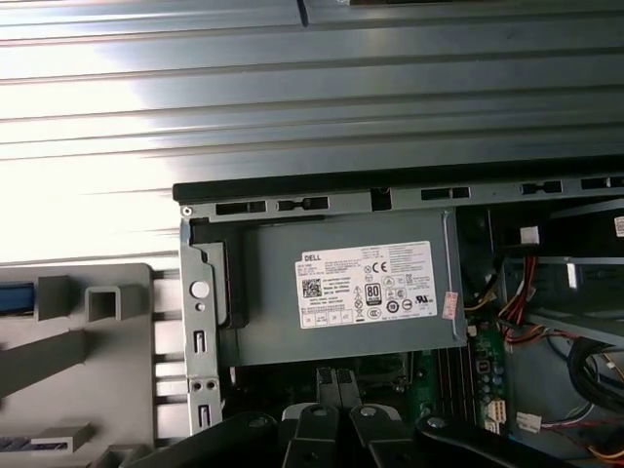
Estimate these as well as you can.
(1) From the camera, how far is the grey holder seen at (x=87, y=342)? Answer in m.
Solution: approx. 0.360 metres
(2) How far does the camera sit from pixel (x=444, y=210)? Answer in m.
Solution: approx. 0.220 metres
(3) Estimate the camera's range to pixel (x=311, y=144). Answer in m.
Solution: approx. 0.381 metres
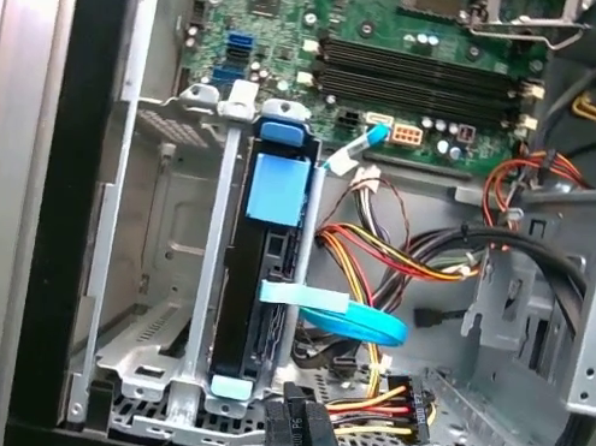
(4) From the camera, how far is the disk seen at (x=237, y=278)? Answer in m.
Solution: approx. 0.195 metres
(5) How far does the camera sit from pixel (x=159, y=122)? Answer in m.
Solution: approx. 0.244 metres
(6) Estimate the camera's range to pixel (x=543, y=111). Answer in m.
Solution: approx. 0.346 metres
